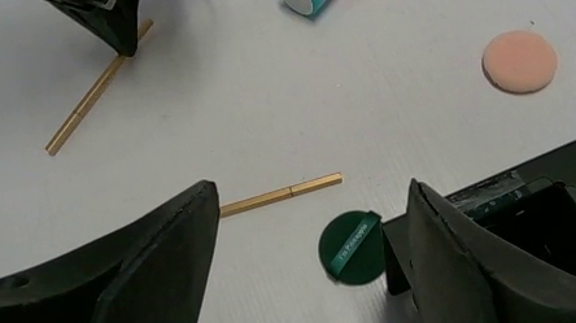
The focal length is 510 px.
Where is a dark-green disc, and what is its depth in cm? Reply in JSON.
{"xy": [352, 258], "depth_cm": 35.6}
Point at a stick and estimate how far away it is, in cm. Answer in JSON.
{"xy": [107, 77], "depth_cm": 46.6}
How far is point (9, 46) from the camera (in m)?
0.505
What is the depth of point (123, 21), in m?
0.438
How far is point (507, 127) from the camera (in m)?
0.397
